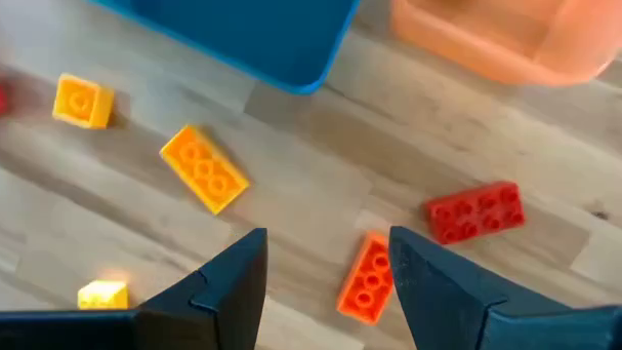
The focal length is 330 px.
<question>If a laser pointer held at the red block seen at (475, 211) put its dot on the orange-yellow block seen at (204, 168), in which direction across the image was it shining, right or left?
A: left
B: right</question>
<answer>A</answer>
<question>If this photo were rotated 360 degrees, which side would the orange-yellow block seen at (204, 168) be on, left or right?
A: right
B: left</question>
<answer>B</answer>
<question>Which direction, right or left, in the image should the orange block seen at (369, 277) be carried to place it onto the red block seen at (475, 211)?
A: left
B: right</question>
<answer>B</answer>
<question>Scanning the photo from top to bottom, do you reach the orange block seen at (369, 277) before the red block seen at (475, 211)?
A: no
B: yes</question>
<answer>A</answer>
